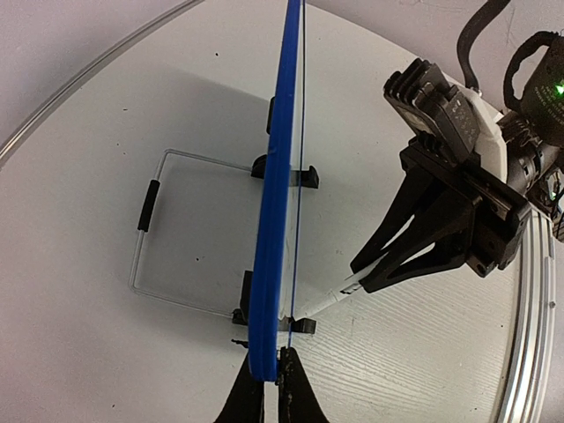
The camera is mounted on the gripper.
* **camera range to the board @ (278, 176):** 70 mm.
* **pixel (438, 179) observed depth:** 171 mm.
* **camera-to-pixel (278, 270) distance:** 61 mm.
